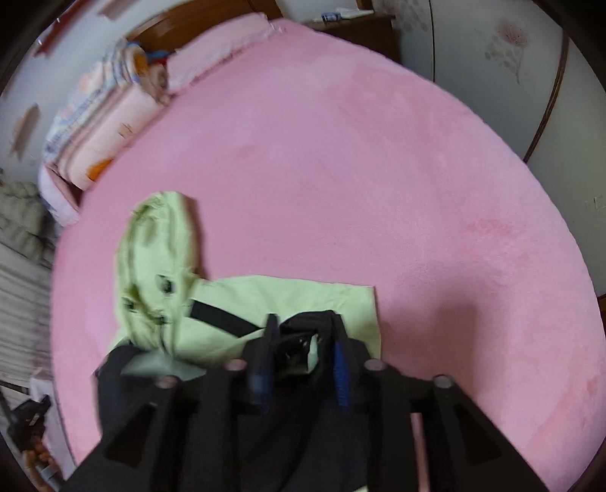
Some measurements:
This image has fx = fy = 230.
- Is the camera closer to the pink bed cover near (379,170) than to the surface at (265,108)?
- Yes.
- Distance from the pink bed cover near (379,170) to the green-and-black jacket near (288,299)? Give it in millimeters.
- 193 millimeters.
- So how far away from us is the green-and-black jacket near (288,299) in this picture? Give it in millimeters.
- 240 millimeters.
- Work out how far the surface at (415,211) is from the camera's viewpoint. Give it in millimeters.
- 235 millimeters.
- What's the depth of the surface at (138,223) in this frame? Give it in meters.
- 0.341 meters.
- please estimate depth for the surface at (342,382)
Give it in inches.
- 2.8 inches.
